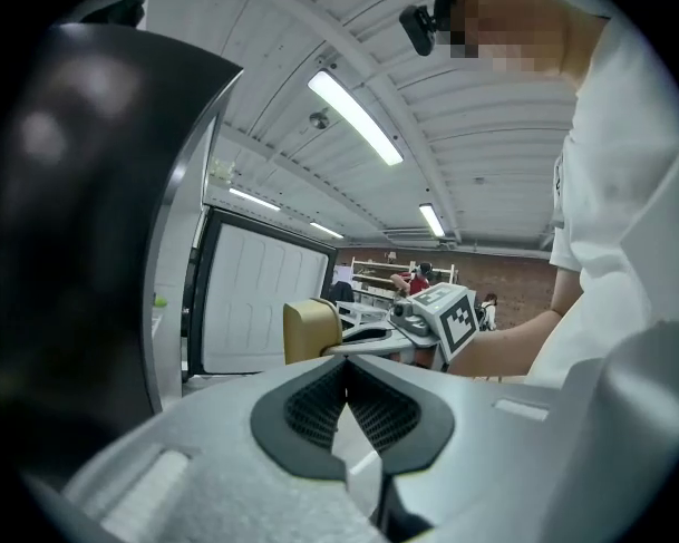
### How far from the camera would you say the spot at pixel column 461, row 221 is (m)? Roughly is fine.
Estimated at 3.03 m.

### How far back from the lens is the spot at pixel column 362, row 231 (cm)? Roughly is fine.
Estimated at 488 cm.

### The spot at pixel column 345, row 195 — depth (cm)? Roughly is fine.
Estimated at 343 cm.

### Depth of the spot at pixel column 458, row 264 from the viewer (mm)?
3677 mm, roughly.

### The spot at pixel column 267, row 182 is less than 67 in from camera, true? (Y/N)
N

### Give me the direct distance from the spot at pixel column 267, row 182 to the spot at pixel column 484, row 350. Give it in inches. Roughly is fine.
160 in

